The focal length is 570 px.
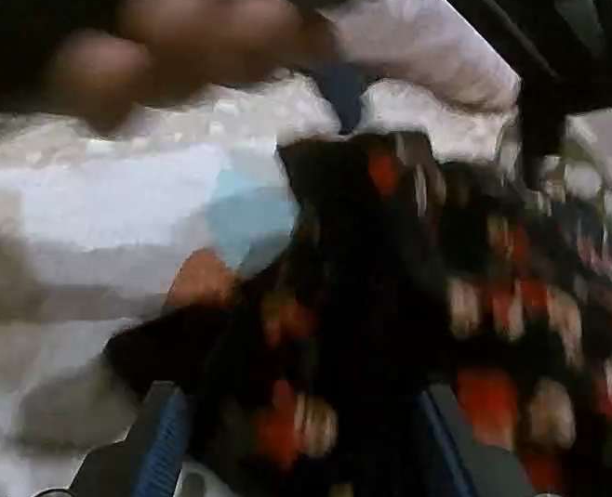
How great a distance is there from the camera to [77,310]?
0.186 metres

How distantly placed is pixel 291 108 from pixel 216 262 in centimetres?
23.7

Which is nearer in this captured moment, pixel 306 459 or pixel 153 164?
pixel 306 459

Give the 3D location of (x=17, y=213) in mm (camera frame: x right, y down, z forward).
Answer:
(-113, -14, 204)

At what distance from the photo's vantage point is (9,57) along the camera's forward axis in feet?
0.232

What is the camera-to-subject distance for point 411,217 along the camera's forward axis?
0.559ft

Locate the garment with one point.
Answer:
(542,348)

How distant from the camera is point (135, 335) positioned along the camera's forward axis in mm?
188

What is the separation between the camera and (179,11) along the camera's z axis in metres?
0.083

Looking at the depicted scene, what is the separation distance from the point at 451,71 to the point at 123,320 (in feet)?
2.307

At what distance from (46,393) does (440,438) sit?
0.115 metres

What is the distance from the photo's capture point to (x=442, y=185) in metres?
0.202

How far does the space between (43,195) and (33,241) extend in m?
0.030

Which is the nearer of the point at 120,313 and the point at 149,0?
the point at 149,0

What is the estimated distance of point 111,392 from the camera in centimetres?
16.8

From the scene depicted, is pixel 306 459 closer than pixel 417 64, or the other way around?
pixel 306 459

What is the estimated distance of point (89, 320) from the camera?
186 mm

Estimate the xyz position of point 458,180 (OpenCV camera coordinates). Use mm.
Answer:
(58, -26, 214)
